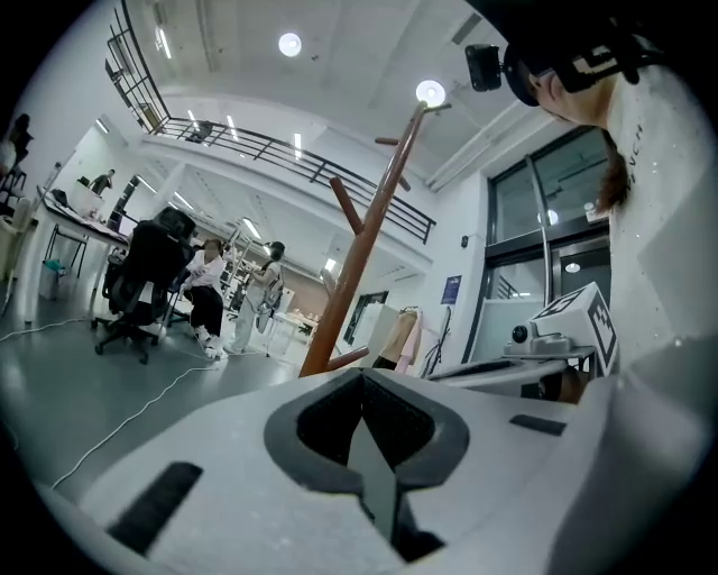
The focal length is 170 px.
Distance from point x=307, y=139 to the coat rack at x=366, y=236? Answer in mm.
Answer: 4098
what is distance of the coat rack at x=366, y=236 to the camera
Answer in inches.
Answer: 9.7
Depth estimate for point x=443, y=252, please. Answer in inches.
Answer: 100.2
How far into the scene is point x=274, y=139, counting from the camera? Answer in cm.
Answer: 264.9
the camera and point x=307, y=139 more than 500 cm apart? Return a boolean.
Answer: False
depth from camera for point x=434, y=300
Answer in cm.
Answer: 233.9
